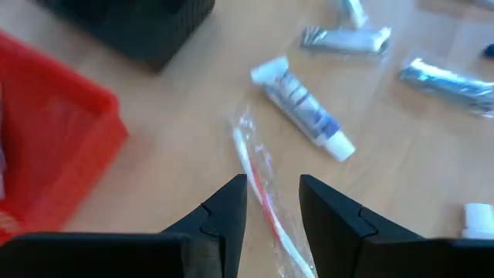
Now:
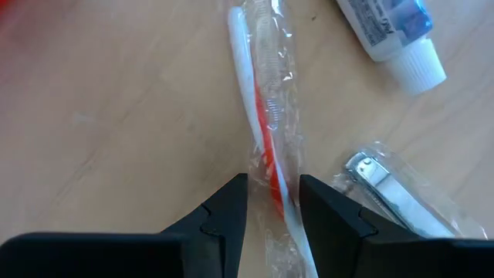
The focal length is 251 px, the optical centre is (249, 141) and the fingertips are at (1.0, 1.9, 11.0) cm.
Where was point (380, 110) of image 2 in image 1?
[327, 172]
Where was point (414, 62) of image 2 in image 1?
[336, 145]
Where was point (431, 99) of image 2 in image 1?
[353, 164]
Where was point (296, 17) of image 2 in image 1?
[271, 130]
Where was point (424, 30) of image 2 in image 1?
[336, 130]
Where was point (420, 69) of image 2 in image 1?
[340, 148]
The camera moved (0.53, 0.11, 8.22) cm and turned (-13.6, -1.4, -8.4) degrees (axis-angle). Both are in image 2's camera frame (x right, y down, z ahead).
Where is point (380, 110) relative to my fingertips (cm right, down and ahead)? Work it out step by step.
In image 1: (327, 172)
Lens distortion: small
With the camera's turn undone = (327, 172) rotated by (13.6, 1.4, 8.4) degrees = (332, 124)
Disparity in x = 332 − 380 = -48 px
Pixels from centre = 332 − 249 = 83 px
Depth = (focal length × move right − pixels from centre × move ahead) / disparity = (251 × 0.53 − 83 × 8.22) / (-48) = (133.03 − 682.26) / (-48) = -549.23 / (-48) = 11.4 cm
Right of the camera = (x − centre x) × depth / focal length = (380 − 249) × 11.4 / 251 = 5.9 cm
Down from the camera = (y − centre y) × depth / focal length = (110 − 141) × 11.4 / 251 = -1.4 cm
Offset = (right, down, depth) − fingertips = (5.9, -1.4, 11.4) − (1.0, 1.9, 11.0) = (4.9, -3.3, 0.4) cm
Between the fingers? no
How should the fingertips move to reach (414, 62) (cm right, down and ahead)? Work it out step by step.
In image 1: (336, 145)
Lens distortion: small
With the camera's turn undone = (336, 145) rotated by (13.6, 1.4, 8.4) degrees = (348, 98)
Disparity in x = 348 − 414 = -66 px
Pixels from centre = 348 − 249 = 99 px
Depth = (focal length × move right − pixels from centre × move ahead) / disparity = (251 × 0.53 − 99 × 8.22) / (-66) = (133.03 − 813.78) / (-66) = -680.75 / (-66) = 10.3 cm
Right of the camera = (x − centre x) × depth / focal length = (414 − 249) × 10.3 / 251 = 6.8 cm
Down from the camera = (y − centre y) × depth / focal length = (62 − 141) × 10.3 / 251 = -3.2 cm
Offset = (right, down, depth) − fingertips = (6.8, -3.2, 10.3) − (1.0, 1.9, 11.0) = (5.8, -5.1, -0.7) cm
Between the fingers? no
